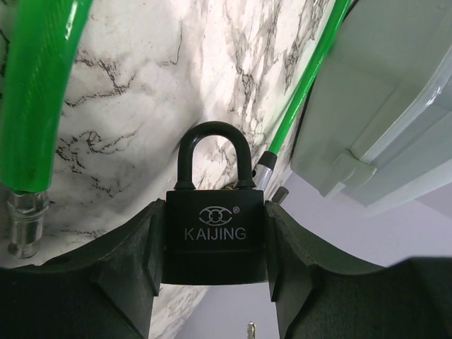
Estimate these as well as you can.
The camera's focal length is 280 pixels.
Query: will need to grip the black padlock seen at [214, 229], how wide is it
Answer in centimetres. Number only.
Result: 4.9
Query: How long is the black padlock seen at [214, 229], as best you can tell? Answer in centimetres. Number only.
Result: 8.7
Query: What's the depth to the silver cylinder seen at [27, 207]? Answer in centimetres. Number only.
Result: 8.3
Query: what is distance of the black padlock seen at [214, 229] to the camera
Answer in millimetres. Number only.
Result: 136
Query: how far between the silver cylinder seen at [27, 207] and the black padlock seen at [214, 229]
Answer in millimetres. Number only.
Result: 78
